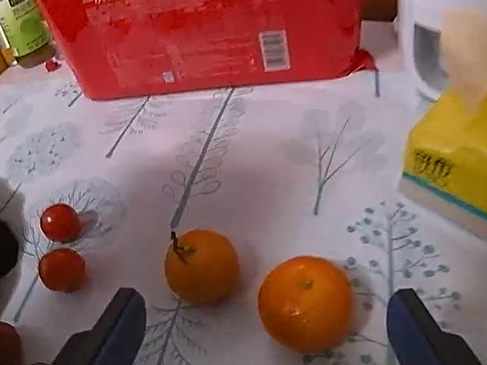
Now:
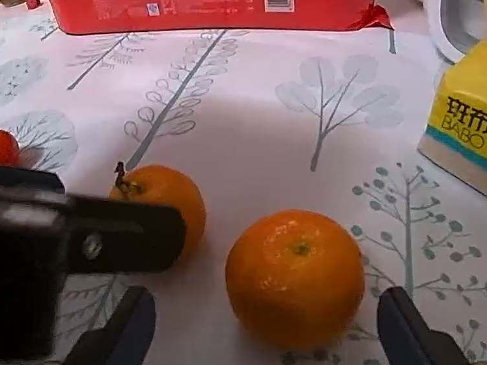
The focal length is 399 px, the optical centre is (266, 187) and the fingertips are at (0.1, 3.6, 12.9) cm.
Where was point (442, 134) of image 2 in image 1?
[414, 177]
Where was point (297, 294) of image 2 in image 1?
[308, 315]
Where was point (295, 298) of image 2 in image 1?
[307, 318]
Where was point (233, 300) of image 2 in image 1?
[265, 322]
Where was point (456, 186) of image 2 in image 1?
[429, 216]
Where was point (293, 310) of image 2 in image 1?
[306, 326]
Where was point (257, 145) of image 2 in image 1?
[271, 198]
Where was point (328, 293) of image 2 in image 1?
[329, 312]
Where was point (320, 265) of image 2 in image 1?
[322, 294]
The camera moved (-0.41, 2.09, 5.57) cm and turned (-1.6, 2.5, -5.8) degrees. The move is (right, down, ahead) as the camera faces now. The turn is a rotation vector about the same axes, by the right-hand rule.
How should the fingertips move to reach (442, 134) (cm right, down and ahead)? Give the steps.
In image 1: (414, 177)
Lens distortion: too large to triangulate
Depth ≈ 17.3 cm
Right of the camera ≈ 8.3 cm
Down from the camera ≈ -2.5 cm
From the fingertips = (right, down, depth) - fingertips = (8.3, -2.5, 17.3) - (0.1, 3.6, 12.9) = (8.2, -6.1, 4.4) cm
Between the fingers? no
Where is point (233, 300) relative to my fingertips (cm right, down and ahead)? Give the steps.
In image 1: (265, 322)
Lens distortion: small
Without the rotation = (265, 322) rotated by (1.6, -2.5, 5.8) degrees = (235, 308)
Shift in y = 308 - 300 = 8 px, too small to triangulate
Depth ≈ 12.2 cm
Right of the camera = (x - centre x) × depth / focal length = (233 - 266) × 12.2 / 399 = -1.0 cm
Down from the camera = (y - centre y) × depth / focal length = (300 - 187) × 12.2 / 399 = 3.5 cm
From the fingertips = (right, down, depth) - fingertips = (-1.0, 3.5, 12.2) - (0.1, 3.6, 12.9) = (-1.1, -0.1, -0.7) cm
Between the fingers? yes
